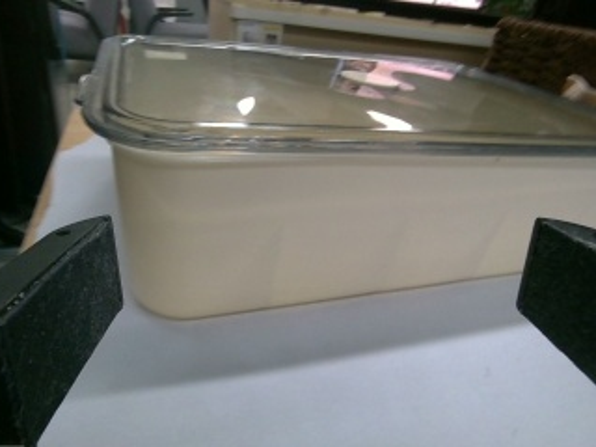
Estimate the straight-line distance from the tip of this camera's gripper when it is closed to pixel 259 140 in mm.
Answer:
42

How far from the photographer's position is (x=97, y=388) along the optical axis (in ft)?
0.438

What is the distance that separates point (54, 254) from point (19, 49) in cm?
127.6

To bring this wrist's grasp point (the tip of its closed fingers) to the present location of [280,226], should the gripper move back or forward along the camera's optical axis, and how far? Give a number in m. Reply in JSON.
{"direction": "forward", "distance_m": 0.043}

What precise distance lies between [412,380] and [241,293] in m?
0.076

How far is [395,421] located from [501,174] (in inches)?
4.51

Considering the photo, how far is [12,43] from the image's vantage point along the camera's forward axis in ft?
3.311

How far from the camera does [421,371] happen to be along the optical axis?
16.4 cm

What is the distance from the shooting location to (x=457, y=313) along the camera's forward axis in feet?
0.654

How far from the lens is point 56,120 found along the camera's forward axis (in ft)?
3.946

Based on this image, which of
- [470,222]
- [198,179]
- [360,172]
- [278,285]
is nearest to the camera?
[198,179]

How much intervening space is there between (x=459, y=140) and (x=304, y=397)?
0.114m

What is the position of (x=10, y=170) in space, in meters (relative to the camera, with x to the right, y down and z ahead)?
(-0.843, -0.155, 1.127)

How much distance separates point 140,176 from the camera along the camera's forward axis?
0.127 m

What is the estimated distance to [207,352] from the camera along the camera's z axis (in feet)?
0.506

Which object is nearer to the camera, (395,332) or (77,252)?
(77,252)

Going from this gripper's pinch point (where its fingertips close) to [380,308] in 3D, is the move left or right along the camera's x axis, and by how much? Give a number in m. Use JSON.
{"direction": "right", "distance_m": 0.035}

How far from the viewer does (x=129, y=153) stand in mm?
123

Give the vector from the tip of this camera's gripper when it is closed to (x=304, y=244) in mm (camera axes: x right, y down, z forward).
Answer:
(-2, 2, 53)

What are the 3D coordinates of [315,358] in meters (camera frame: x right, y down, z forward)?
(0.007, 0.054, 0.161)

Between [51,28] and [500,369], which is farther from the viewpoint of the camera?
[51,28]

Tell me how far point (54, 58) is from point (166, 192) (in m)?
1.315

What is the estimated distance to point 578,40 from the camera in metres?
0.337

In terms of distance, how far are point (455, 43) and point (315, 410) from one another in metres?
1.930

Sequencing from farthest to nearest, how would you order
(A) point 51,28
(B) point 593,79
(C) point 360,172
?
(A) point 51,28 → (B) point 593,79 → (C) point 360,172

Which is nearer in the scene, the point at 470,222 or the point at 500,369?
the point at 500,369

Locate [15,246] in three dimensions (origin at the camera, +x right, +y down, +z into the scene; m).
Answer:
(-0.870, 0.072, 1.188)
